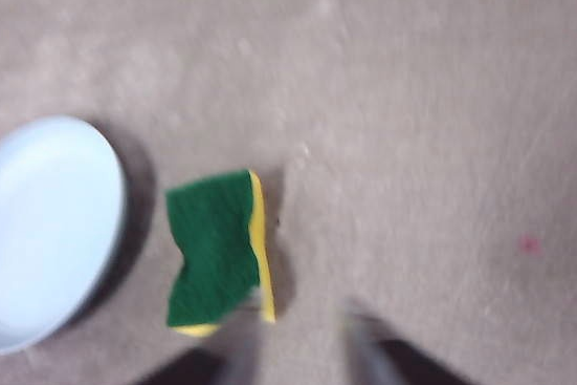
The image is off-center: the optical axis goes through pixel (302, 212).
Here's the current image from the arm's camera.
How would the fingertips need to move, in centimeters along the camera axes x right, y down, z forward, to reach the sponge? Give x, y, z.

(-5.7, -2.5, 17.6)

